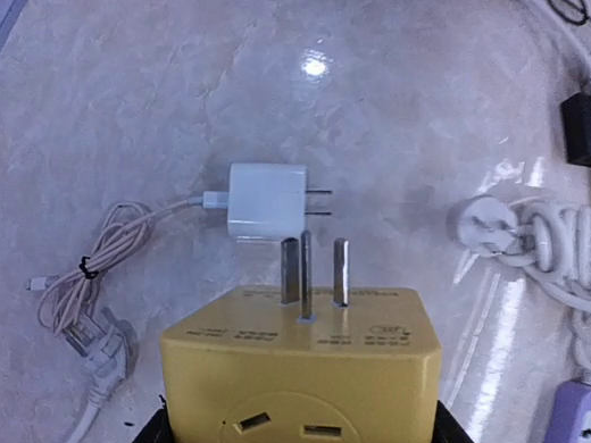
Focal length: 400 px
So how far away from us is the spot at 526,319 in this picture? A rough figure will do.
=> ~24 cm
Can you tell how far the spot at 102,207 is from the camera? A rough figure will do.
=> ~24 cm
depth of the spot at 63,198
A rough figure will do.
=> ~25 cm
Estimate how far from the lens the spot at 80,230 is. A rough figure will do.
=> ~24 cm
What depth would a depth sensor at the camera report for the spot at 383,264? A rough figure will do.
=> ~24 cm
